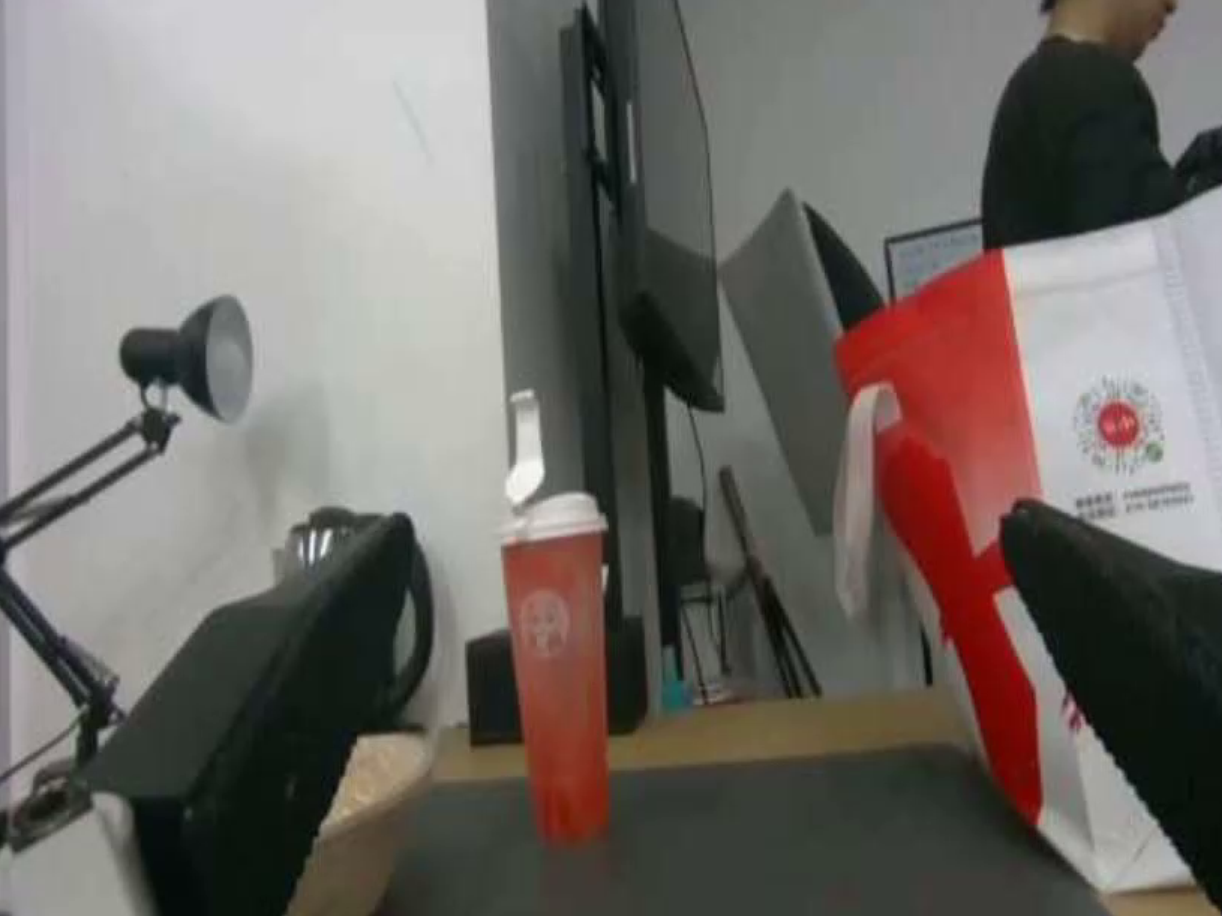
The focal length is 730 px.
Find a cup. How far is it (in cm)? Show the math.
Location: (552, 547)
Opposite edges: (514, 669), (604, 668)
Apparent span = sqrt((604 - 514)**2 + (669 - 668)**2) = 90 px
Physical span ~ 6.8 cm
Depth = focal length * physical span / apparent span = 730 * 6.8 / 90 = 55.2 cm
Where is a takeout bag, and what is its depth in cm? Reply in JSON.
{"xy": [1156, 375], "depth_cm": 42.2}
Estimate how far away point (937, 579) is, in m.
0.49
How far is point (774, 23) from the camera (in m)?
3.20
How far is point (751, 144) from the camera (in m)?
3.19
